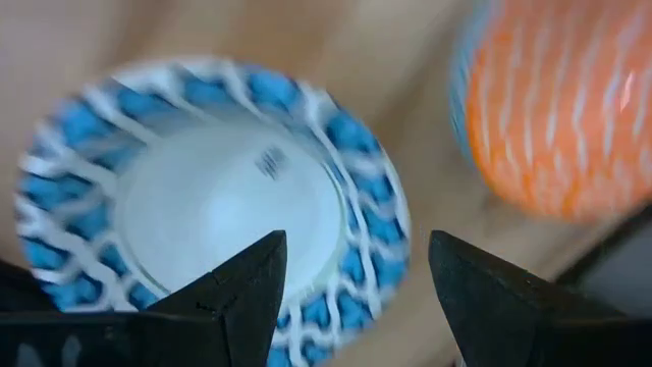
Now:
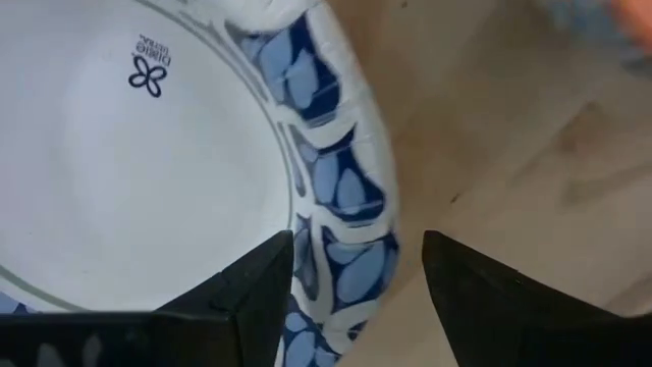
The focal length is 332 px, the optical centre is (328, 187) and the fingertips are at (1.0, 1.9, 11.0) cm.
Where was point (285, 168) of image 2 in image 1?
[341, 212]
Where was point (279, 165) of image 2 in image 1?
[336, 211]
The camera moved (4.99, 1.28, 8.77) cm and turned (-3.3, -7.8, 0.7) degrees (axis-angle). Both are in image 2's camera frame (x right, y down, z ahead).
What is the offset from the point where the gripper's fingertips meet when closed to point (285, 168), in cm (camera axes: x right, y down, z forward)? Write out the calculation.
Same point in image 1: (341, 212)
Lens distortion: small
Corrected for the turn = (341, 212) rotated by (3.3, 7.8, -0.7) degrees = (387, 193)
Disparity in x = 387 − 285 = 102 px
Pixels from centre = 387 − 328 = 59 px
Depth = (focal length × move right − pixels from centre × move ahead) / disparity = (332 × 4.99 − 59 × 8.77) / 102 = (1656.68 − 517.43) / 102 = 1139.25 / 102 = 11.2 cm
Right of the camera = (x − centre x) × depth / focal length = (285 − 328) × 11.2 / 332 = -1.5 cm
Down from the camera = (y − centre y) × depth / focal length = (168 − 187) × 11.2 / 332 = -0.6 cm
From the fingertips = (right, down, depth) − fingertips = (-1.5, -0.6, 11.2) − (1.0, 1.9, 11.0) = (-2.5, -2.5, 0.2) cm
Between the fingers? no
